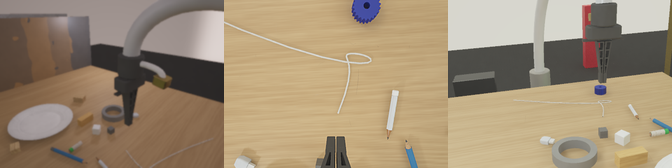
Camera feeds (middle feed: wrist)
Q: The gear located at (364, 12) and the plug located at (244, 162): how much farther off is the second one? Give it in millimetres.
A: 55mm.
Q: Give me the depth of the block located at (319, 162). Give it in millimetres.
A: 283mm.
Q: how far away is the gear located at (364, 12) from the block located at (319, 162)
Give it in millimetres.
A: 272mm.
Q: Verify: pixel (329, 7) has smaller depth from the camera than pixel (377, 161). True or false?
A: True.
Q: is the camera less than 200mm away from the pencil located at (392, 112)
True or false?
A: False.
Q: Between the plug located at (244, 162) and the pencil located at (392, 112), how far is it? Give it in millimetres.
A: 291mm.
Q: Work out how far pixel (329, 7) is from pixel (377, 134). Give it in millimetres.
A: 244mm.
